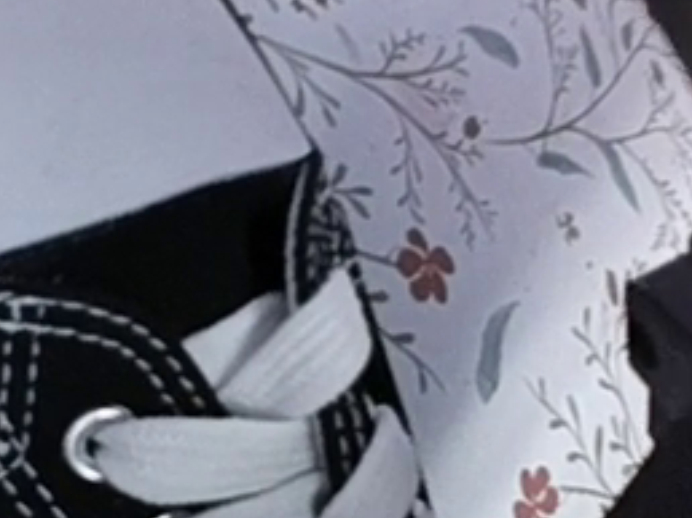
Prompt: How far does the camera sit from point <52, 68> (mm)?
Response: 99

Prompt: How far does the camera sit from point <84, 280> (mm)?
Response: 97

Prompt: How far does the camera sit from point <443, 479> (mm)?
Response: 191

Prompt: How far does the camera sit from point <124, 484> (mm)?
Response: 98

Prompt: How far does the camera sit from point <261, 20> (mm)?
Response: 189

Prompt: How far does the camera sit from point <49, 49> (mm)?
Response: 100

